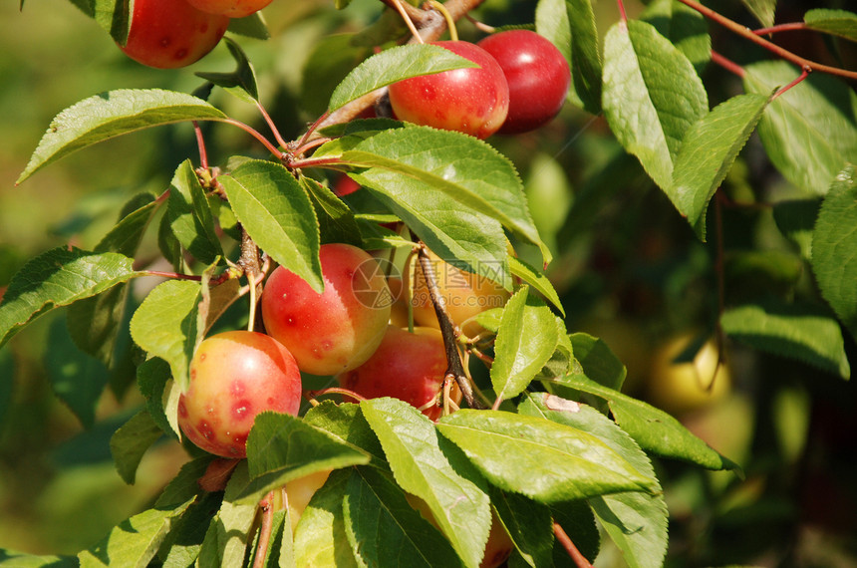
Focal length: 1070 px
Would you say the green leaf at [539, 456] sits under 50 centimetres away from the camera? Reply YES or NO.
YES
